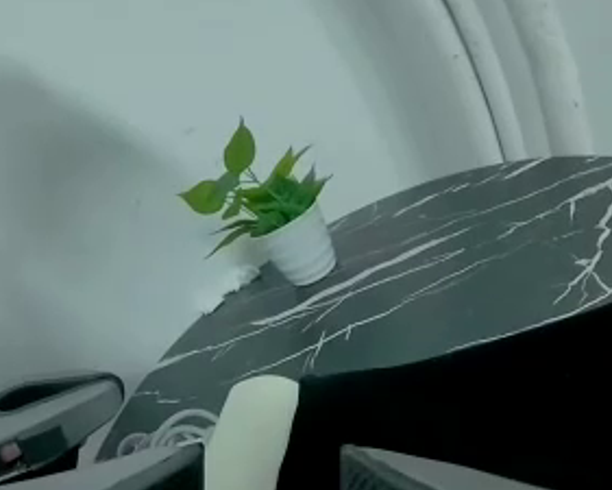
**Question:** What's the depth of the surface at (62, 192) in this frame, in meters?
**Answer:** 0.433 meters.

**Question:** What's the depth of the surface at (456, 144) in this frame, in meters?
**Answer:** 0.722 meters.

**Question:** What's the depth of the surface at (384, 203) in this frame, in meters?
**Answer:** 0.594 meters.

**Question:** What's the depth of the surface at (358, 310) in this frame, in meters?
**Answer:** 0.353 meters.

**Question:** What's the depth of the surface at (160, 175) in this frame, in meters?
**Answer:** 0.537 meters.

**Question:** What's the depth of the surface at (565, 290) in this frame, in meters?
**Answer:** 0.233 meters.

